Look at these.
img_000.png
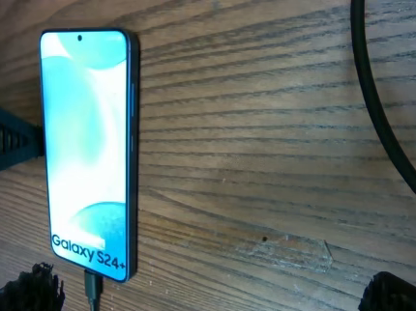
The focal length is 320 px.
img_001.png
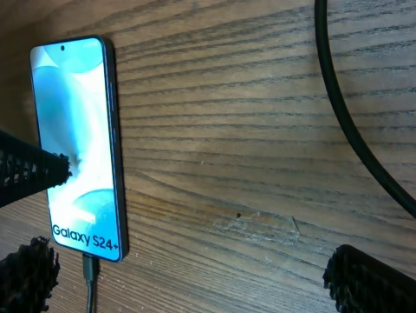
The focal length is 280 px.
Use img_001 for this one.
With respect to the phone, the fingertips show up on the right side of the frame.
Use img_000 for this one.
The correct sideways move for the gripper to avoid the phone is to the right.
